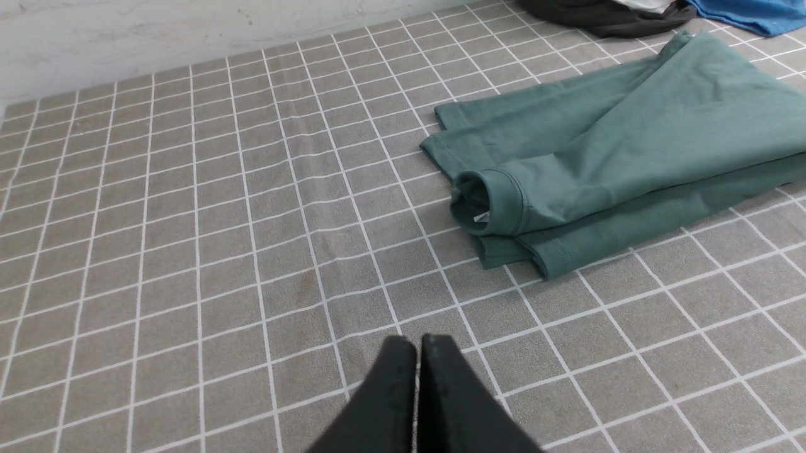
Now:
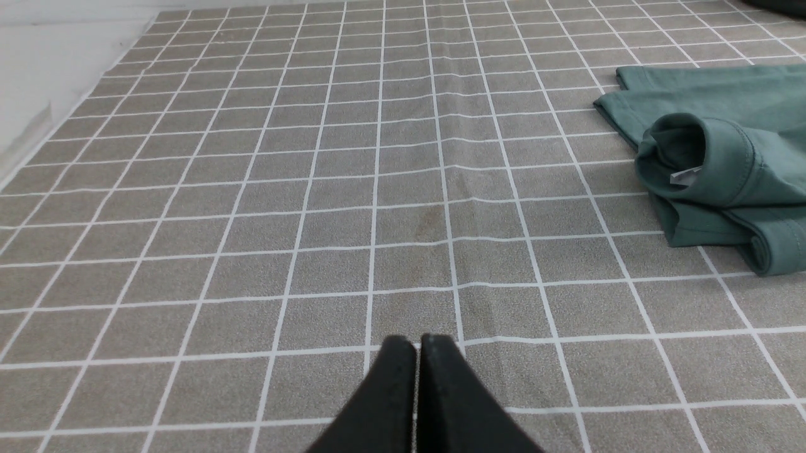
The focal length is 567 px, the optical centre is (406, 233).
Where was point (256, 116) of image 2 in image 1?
[134, 211]
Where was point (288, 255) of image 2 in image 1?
[195, 346]
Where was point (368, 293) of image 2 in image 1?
[267, 364]
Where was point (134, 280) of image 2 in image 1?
[68, 400]
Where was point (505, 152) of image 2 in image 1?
[356, 207]
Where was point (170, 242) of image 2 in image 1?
[90, 357]
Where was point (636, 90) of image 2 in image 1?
[450, 129]
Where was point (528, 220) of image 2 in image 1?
[382, 269]
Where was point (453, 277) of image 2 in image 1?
[331, 333]
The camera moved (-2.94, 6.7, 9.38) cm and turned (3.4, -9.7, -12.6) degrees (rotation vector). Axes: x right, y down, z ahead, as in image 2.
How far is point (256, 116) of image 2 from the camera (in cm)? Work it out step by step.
Match in image 1: (134, 211)
Lens distortion: small
Corrected for the turn = (134, 211) rotated by (-3.4, 9.7, 12.6) degrees = (251, 200)
Shift in y = 200 - 116 = 84 px
Pixels from centre = 200 - 233 = -33 px
Depth = (focal length × move down - pixels from centre × move ahead) / shift = (567 × 6.7 - (-33) × 9.38) / 84 = (3798.9 - (-309.54)) / 84 = 4108.44 / 84 = 48.9 cm
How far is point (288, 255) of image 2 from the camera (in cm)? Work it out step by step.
Match in image 1: (195, 346)
Lens distortion: small
Corrected for the turn = (195, 346) rotated by (-3.4, 9.7, 12.6) degrees = (274, 338)
Shift in y = 338 - 255 = 83 px
Pixels from centre = 338 - 233 = 105 px
Depth = (focal length × move down - pixels from centre × move ahead) / shift = (567 × 6.7 - 105 × 9.38) / 83 = (3798.9 - 984.9) / 83 = 2814 / 83 = 33.9 cm
